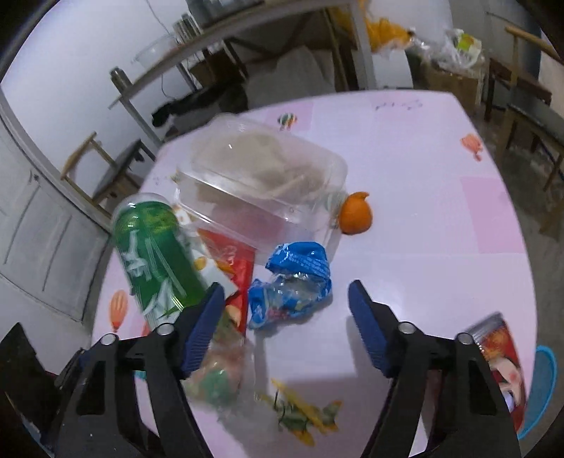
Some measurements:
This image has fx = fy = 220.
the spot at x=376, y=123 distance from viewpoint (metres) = 0.260
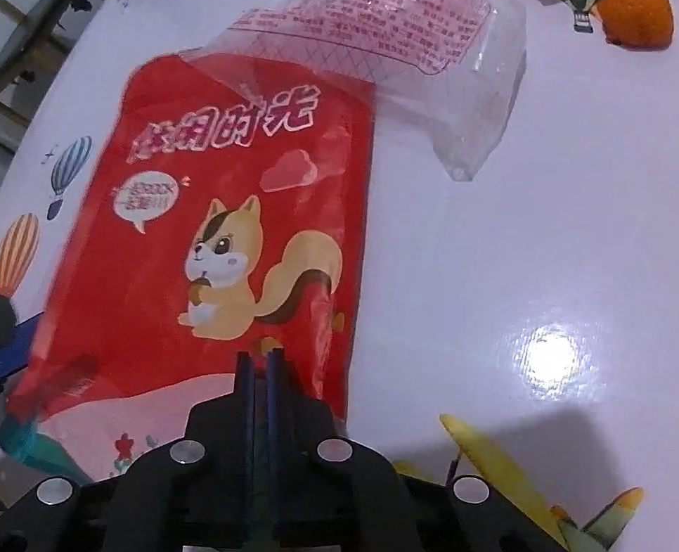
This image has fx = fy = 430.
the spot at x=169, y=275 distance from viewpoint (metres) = 0.142
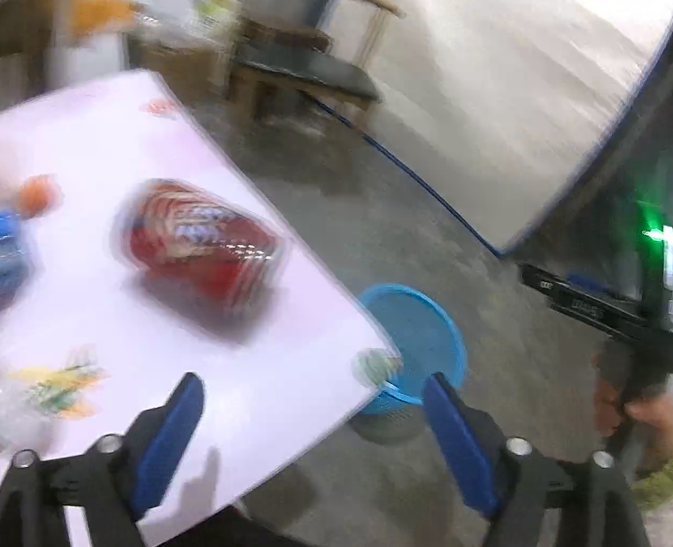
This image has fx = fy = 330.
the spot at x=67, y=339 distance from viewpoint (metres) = 0.154
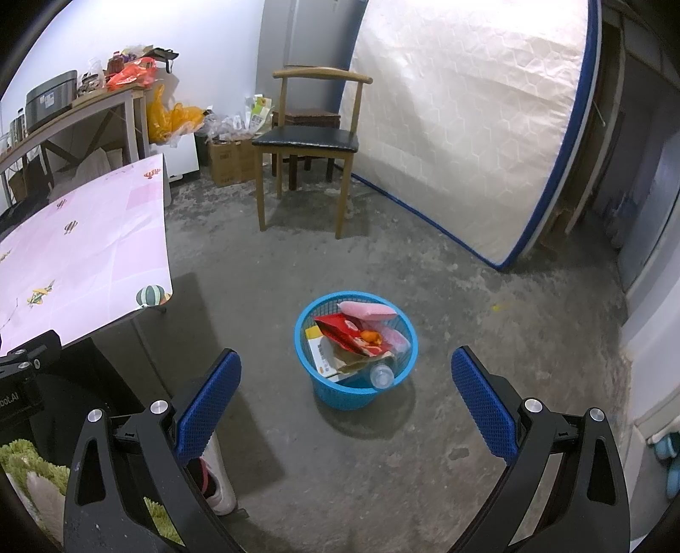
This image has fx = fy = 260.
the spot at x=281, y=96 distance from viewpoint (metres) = 0.969
